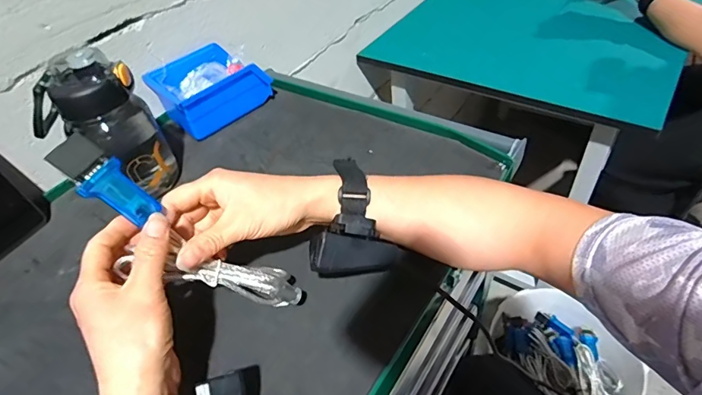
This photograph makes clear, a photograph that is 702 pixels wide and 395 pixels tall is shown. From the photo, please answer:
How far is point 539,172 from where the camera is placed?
73.92 inches

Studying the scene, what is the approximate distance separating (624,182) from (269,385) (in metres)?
1.153

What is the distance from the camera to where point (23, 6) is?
0.460 meters

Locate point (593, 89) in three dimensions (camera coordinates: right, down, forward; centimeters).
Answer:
(53.7, -23.9, 95.7)

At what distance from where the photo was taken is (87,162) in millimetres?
325

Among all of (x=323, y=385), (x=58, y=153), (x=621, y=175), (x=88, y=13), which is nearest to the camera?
(x=58, y=153)

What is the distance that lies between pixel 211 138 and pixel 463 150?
1.094ft

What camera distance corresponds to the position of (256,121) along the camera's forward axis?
61.5cm

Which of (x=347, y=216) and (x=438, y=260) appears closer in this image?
(x=347, y=216)

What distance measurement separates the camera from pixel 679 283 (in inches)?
10.91

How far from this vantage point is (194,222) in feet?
1.248

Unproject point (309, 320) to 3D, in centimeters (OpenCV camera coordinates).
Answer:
(-3.7, 11.1, 39.0)

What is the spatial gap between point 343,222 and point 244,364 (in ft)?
0.481

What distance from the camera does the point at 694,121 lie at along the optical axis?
0.975 metres

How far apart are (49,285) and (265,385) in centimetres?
26.8

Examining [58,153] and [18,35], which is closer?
[58,153]

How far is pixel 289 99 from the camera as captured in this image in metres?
0.646

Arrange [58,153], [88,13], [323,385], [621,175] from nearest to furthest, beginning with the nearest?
[58,153] < [323,385] < [88,13] < [621,175]

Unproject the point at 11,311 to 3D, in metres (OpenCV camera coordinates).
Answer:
(-0.336, 0.113, 0.429)

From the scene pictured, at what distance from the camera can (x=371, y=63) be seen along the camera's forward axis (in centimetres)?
99.5

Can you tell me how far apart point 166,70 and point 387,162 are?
0.337 meters

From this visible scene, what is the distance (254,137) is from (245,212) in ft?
0.872

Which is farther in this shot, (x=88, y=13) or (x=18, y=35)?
(x=88, y=13)
